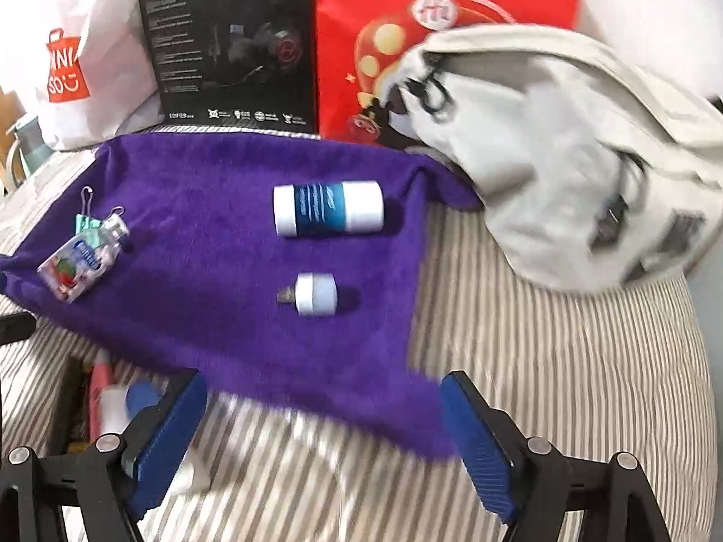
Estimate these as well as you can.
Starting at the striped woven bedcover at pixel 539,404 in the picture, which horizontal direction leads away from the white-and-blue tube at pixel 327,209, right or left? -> right
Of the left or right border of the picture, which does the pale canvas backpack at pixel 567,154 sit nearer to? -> right
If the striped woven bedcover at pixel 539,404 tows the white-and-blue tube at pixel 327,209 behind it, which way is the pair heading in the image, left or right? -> right
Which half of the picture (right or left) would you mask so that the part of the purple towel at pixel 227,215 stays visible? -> right
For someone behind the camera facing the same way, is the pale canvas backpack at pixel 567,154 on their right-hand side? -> yes
